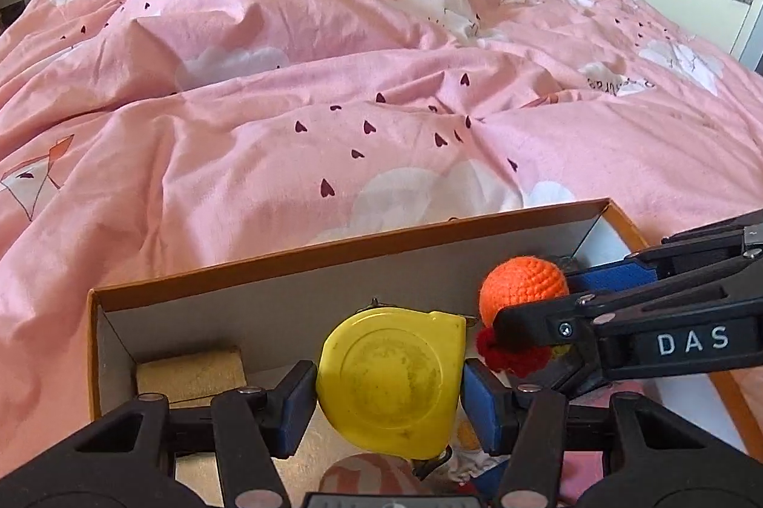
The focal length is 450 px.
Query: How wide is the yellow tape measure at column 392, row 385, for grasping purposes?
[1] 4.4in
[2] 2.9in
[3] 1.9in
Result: [3] 1.9in
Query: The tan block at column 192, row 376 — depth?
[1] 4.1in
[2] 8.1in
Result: [2] 8.1in
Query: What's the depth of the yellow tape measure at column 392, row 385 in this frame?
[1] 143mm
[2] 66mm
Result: [1] 143mm
